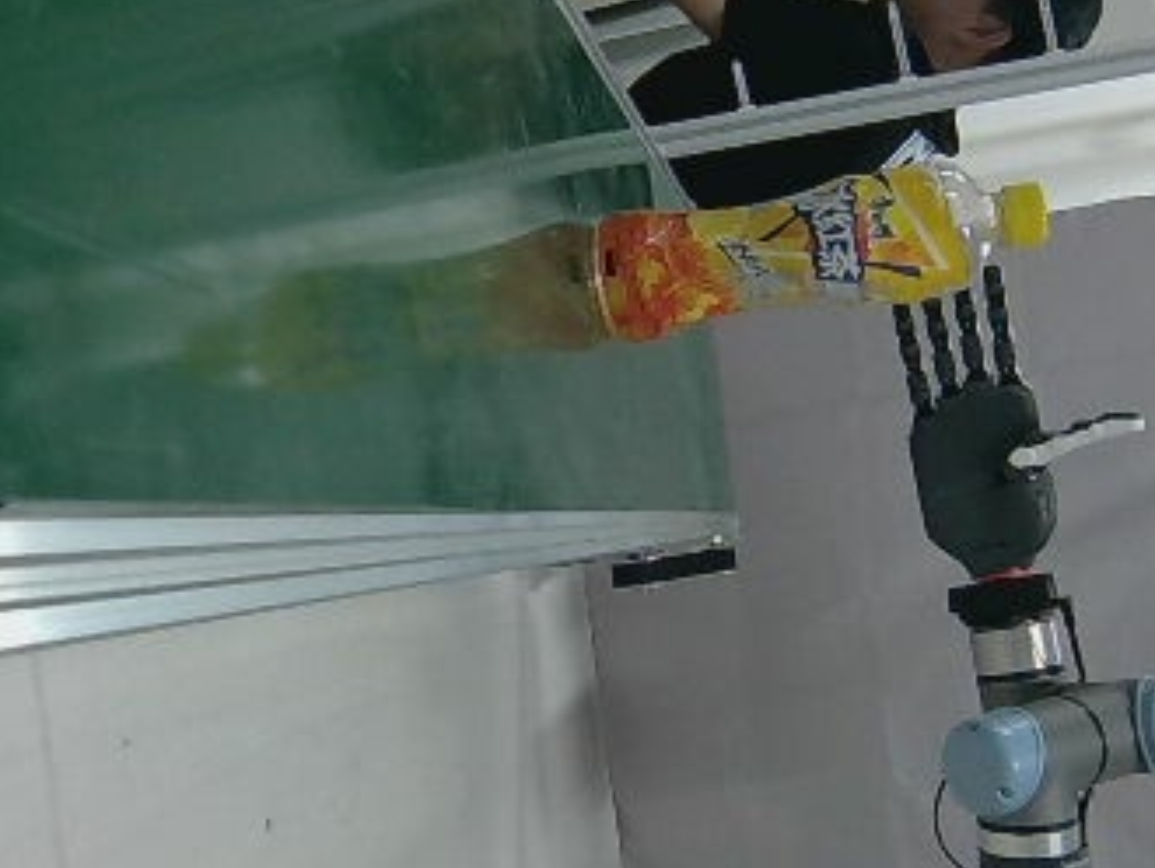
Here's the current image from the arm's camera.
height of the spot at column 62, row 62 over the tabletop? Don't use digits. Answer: Zero millimetres
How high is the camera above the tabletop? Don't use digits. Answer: One hundred thirteen millimetres
